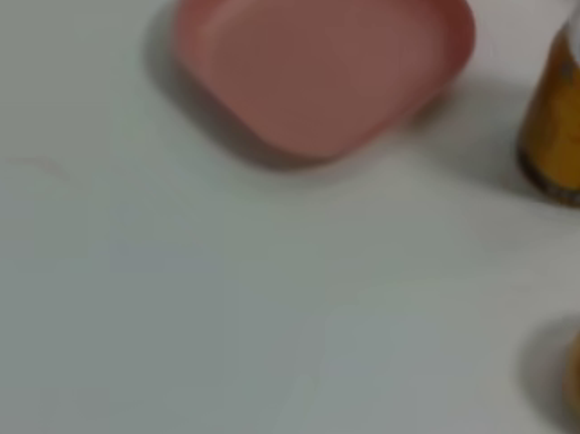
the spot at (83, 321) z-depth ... 482 millimeters
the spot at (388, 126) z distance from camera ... 542 millimeters
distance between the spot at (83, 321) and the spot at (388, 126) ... 178 millimeters
